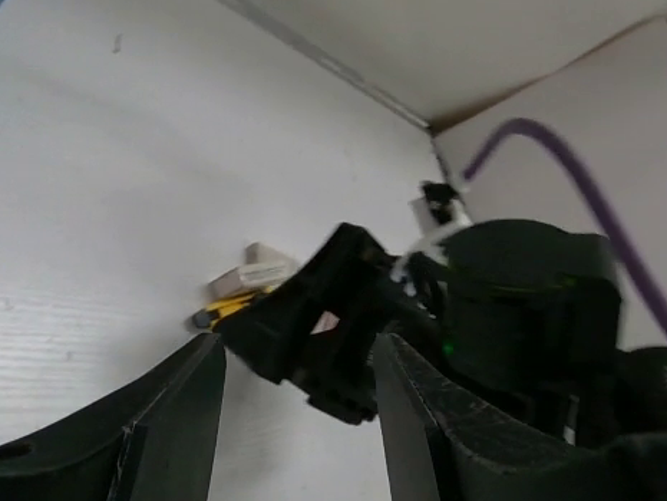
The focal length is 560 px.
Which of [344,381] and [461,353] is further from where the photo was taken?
[344,381]

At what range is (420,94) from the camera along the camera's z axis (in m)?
0.868

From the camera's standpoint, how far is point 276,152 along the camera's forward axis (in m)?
0.539

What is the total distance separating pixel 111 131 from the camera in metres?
0.389

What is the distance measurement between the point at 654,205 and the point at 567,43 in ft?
0.843

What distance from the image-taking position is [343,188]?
616 millimetres

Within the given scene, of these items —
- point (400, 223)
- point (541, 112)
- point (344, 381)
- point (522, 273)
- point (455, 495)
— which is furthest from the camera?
point (541, 112)

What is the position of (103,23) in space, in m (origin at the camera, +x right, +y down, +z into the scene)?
(-0.173, -0.170, 0.425)

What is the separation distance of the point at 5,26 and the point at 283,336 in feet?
0.869

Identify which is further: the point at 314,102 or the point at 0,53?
the point at 314,102

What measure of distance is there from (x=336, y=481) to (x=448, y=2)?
22.13 inches

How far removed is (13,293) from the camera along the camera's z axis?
0.956ft

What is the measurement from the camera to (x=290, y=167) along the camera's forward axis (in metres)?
0.549

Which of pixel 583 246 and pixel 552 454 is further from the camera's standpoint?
pixel 583 246

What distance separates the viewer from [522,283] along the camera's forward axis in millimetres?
217

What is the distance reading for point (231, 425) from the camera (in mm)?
370

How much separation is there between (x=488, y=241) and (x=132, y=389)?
0.554 feet

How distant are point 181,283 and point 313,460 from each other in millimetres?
166

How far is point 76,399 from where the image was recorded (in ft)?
0.966

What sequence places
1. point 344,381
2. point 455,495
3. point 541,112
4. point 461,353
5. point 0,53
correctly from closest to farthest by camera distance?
point 455,495
point 461,353
point 344,381
point 0,53
point 541,112

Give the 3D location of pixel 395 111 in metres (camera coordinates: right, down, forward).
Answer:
(0.092, -0.207, 0.852)

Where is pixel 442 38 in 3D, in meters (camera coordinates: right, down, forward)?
(0.143, -0.278, 0.754)

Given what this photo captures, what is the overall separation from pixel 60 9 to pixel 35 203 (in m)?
0.161
